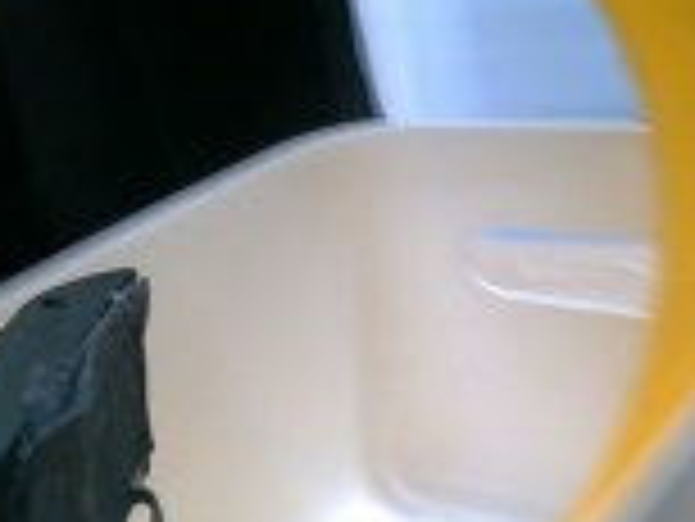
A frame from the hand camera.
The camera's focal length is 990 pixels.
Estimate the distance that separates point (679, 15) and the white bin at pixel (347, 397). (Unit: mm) Approximately 197 mm
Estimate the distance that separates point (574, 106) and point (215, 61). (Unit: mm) Approximately 631 mm
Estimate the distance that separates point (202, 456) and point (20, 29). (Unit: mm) Approximately 1262 mm
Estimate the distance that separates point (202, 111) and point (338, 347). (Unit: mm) Approximately 1315 mm
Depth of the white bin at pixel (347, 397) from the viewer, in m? Approximately 0.365 m
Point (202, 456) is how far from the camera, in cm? Approximately 32.5 cm
